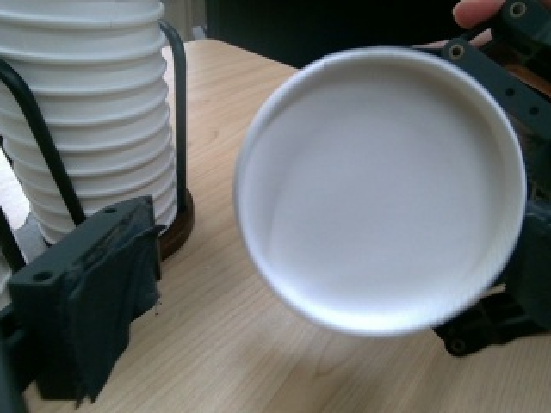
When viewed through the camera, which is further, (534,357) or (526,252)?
(534,357)

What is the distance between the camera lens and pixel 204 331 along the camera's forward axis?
8.10 inches

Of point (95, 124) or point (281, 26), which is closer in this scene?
point (95, 124)

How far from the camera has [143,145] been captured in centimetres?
20.5

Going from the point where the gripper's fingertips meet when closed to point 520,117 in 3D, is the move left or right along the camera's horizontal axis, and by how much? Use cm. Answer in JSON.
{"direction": "right", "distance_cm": 6.8}

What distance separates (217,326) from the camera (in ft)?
0.684

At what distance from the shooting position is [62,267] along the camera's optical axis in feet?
0.212

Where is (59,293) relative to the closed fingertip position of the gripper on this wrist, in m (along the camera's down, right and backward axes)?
(0.007, -0.050, 0.051)

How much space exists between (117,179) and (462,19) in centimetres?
17.6

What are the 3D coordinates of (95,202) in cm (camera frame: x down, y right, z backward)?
(-0.2, -9.6, -20.5)

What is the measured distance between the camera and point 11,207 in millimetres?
272

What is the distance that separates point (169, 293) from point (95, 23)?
144 mm

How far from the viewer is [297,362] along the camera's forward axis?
0.194 m

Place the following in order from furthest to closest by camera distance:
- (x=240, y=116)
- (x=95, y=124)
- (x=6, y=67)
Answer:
1. (x=240, y=116)
2. (x=95, y=124)
3. (x=6, y=67)

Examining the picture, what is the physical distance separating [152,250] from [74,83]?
0.375ft

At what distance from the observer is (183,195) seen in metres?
0.258

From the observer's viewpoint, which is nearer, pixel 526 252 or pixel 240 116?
pixel 526 252

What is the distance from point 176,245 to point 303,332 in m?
0.101

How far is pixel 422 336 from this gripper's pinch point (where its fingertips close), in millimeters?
137

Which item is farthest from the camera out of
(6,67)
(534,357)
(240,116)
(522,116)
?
(240,116)

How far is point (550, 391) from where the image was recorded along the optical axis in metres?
0.187

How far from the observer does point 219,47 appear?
0.596 m

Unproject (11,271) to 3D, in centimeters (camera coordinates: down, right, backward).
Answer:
(3.1, -12.8, -18.6)

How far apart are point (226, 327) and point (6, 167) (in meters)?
0.238

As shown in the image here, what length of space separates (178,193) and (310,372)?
0.463 feet

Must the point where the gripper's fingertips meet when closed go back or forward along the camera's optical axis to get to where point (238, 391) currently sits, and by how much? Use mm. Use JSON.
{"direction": "forward", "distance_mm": 68}

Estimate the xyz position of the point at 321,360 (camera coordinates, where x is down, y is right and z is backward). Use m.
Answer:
(0.081, 0.024, -0.196)
